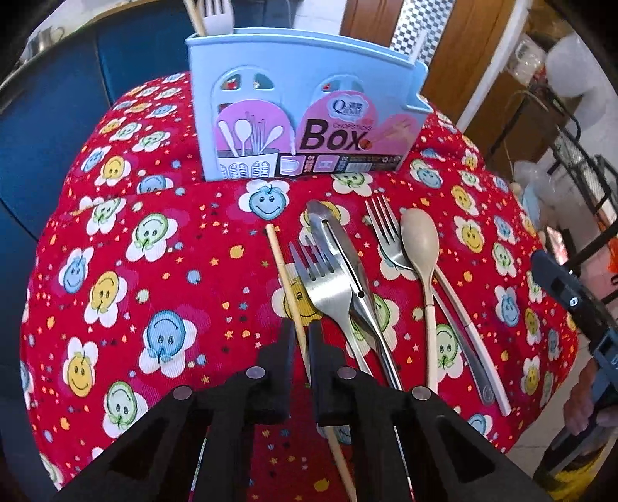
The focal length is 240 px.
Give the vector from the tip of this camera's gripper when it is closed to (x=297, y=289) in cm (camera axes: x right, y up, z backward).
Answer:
(-0.4, 2.0, -0.8)

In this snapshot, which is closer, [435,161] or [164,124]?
[164,124]

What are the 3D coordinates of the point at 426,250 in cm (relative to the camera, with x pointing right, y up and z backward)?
(8.5, 1.0, -15.0)

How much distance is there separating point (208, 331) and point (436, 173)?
25.0 cm

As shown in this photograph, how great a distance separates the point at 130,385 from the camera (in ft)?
0.316

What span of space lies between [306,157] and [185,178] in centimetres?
10.9

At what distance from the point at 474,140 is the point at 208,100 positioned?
1.492 m

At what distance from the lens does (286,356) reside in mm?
91

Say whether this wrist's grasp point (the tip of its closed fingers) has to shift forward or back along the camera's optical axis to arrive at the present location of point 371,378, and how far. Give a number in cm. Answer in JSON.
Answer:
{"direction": "back", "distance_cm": 5.4}

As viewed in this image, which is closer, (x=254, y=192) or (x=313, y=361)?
(x=313, y=361)

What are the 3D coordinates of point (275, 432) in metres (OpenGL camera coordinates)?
(-0.015, -0.087, -0.101)

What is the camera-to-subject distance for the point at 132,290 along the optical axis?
0.396 ft

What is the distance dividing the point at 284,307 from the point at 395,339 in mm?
69

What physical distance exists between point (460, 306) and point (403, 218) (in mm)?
78

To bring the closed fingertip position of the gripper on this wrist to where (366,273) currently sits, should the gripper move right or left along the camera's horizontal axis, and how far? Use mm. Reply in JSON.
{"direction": "right", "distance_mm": 40}

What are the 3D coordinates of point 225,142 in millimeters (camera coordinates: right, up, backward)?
(-52, 81, -138)

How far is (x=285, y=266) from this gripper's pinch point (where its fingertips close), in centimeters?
3.7

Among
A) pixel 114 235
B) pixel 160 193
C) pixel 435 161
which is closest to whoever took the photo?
pixel 114 235

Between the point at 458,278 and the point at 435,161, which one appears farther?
the point at 435,161

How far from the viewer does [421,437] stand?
49mm

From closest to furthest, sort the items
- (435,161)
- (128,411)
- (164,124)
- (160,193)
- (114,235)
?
(128,411) → (114,235) → (160,193) → (164,124) → (435,161)

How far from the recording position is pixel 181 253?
0.137 metres

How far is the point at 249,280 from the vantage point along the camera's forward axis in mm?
136

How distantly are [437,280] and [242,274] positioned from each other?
13.3 cm

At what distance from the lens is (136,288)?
0.122m

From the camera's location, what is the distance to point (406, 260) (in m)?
0.156

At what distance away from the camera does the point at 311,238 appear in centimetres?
15.6
